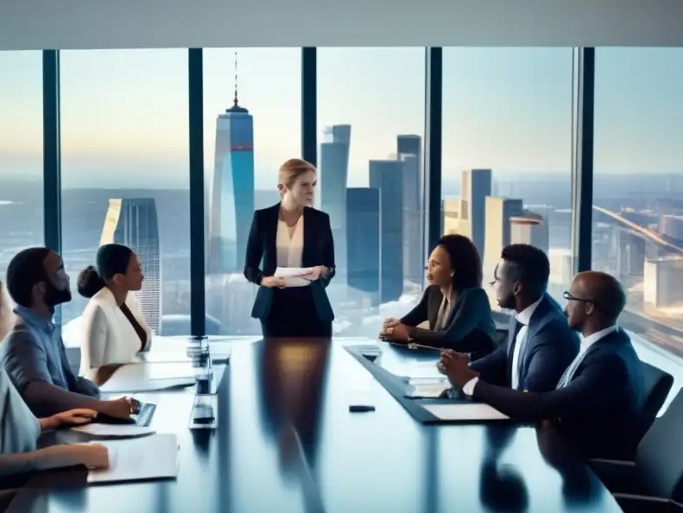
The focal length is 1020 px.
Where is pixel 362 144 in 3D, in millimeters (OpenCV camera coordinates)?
(159, -863, 7897)

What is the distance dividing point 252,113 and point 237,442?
5.03 meters

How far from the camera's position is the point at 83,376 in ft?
13.0

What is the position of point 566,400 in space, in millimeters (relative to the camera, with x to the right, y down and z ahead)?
(745, 477, 3412)

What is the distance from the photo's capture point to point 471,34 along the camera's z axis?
22.3 feet

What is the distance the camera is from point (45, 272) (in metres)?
3.58

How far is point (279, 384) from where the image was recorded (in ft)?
13.0

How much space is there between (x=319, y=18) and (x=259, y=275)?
1.71 m

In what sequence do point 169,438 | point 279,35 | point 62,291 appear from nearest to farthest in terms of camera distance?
1. point 169,438
2. point 62,291
3. point 279,35

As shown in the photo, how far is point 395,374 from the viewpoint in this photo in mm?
4196

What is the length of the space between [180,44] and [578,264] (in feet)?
11.5

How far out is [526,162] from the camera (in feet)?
26.6

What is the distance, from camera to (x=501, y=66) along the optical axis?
7.99m

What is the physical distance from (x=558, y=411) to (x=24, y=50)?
551 centimetres

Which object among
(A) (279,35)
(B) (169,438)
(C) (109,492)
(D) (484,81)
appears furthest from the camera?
(D) (484,81)

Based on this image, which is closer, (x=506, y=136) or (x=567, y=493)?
(x=567, y=493)

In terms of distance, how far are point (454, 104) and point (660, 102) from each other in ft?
5.45

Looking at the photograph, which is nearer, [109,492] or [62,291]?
[109,492]

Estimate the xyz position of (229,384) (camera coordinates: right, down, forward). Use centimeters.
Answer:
(-44, 50, 397)

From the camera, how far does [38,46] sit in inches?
277

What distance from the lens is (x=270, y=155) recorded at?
7.84 meters

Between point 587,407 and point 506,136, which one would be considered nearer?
point 587,407

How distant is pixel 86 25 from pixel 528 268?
140 inches
